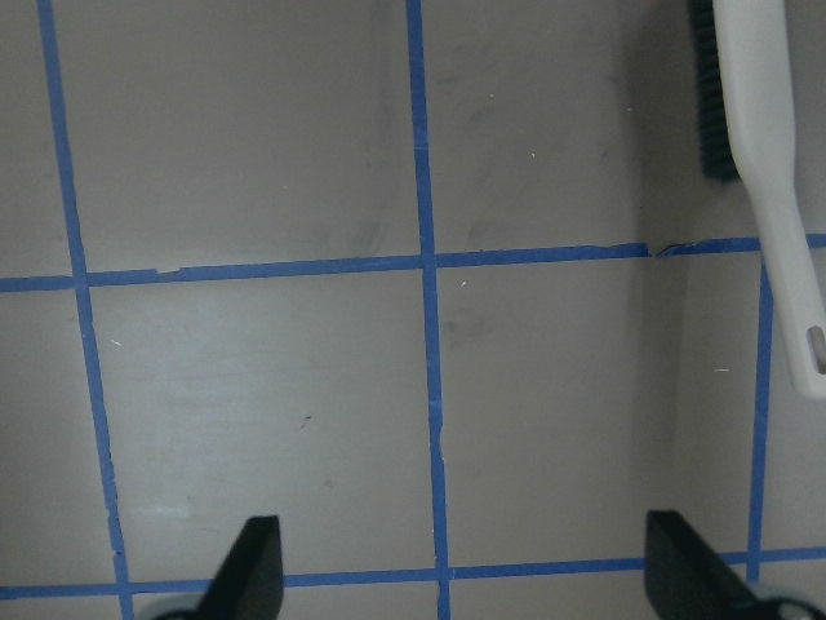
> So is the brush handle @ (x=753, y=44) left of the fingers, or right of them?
right
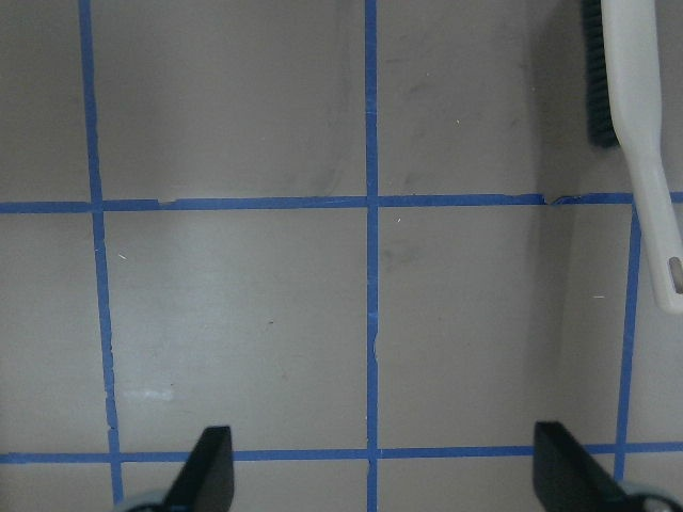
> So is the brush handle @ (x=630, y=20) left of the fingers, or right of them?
right
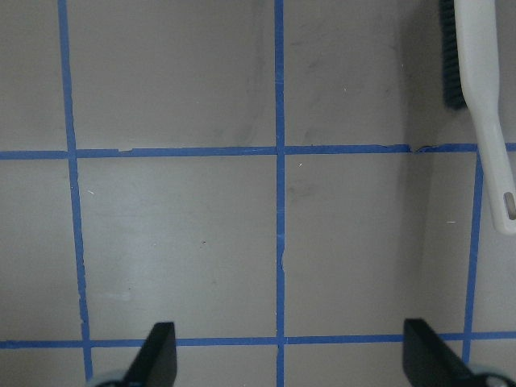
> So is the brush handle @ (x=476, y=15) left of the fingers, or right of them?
right
